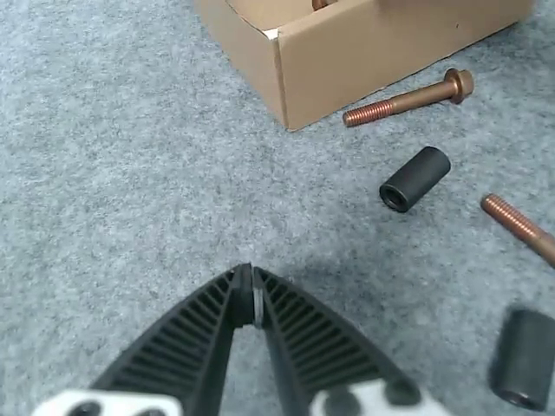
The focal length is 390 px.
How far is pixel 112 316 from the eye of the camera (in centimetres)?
18.6

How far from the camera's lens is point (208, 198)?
21.4 centimetres

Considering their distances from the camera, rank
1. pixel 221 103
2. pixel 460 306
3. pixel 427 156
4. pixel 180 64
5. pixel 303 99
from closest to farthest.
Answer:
pixel 460 306
pixel 427 156
pixel 303 99
pixel 221 103
pixel 180 64

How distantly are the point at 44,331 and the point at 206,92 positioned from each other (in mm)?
164

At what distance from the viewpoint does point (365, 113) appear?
225 millimetres

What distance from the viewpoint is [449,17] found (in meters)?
0.224

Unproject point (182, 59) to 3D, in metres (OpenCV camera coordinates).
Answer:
(-0.065, -0.104, 0.275)

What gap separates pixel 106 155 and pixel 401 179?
0.170m

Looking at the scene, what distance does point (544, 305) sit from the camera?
0.172 meters

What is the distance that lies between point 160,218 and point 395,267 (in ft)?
0.401

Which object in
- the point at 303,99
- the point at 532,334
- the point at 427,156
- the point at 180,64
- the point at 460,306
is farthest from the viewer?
the point at 180,64

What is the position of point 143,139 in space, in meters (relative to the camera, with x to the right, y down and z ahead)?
(-0.081, -0.042, 0.240)

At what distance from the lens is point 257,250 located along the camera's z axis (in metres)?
0.196

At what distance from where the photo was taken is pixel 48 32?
0.305m

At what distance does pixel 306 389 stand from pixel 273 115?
0.611ft

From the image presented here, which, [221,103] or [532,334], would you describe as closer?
[532,334]

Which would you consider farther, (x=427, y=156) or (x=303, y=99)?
(x=303, y=99)

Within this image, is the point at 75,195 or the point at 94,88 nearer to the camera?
the point at 75,195

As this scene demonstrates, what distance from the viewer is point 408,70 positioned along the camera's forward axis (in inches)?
9.67

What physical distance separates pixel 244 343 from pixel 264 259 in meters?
0.040

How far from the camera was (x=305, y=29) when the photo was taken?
18.5 centimetres

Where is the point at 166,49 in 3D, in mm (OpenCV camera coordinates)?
(-79, -114, 281)

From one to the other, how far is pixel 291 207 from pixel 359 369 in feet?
0.420
